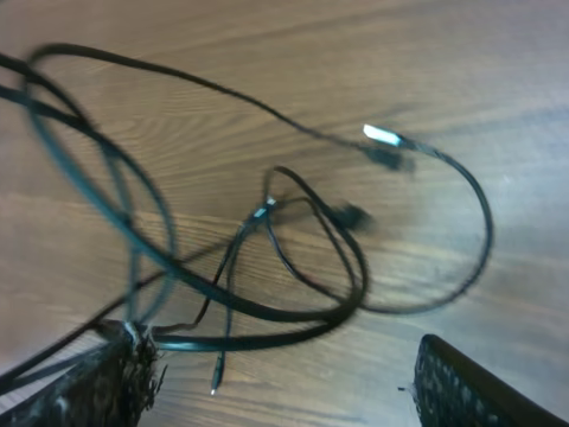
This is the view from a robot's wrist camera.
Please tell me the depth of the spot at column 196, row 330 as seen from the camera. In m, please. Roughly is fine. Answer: 0.45
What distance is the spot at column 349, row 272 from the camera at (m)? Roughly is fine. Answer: 0.36
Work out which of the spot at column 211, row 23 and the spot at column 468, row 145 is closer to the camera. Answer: spot at column 468, row 145
